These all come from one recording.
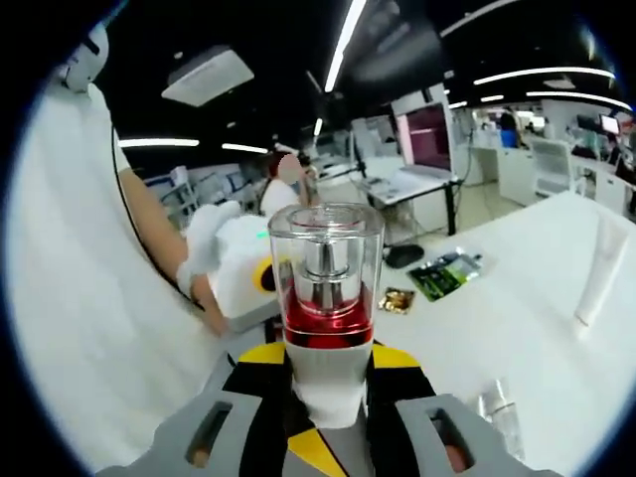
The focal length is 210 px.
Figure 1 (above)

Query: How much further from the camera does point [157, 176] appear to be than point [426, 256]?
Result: 243.6 cm
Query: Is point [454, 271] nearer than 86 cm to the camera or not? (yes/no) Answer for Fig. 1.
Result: yes
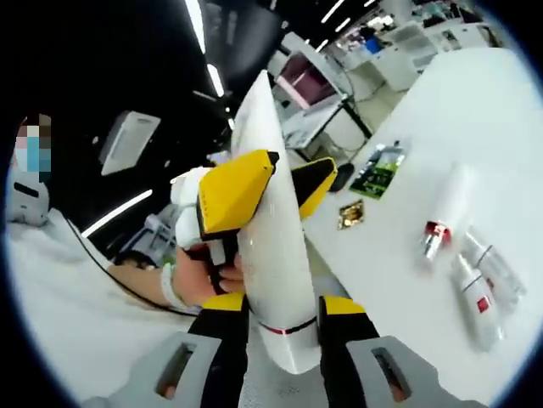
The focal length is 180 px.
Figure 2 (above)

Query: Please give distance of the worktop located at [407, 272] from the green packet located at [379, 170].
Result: 24.6 cm
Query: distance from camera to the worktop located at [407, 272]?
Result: 19.0 cm
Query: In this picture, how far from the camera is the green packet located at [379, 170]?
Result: 35.6 cm
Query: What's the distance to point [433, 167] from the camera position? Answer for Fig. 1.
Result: 60.6 cm
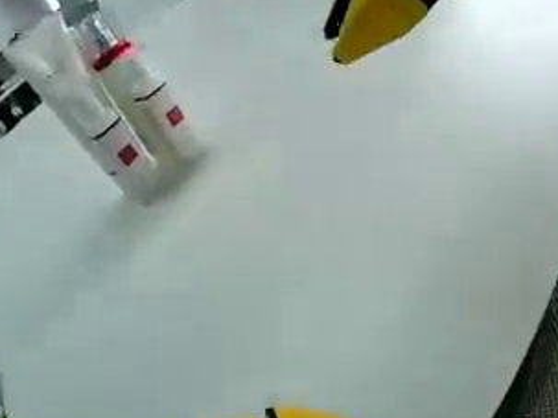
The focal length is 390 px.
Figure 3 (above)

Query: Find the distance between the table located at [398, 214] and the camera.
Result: 23.4 cm
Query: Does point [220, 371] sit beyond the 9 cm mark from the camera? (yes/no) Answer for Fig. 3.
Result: yes
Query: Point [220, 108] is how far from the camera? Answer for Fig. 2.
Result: 134.2 cm
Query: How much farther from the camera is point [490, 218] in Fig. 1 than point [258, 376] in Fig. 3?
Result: 164.2 cm
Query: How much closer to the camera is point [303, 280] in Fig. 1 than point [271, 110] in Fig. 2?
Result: 2.2 cm
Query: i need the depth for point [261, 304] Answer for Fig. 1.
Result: 12.1 cm
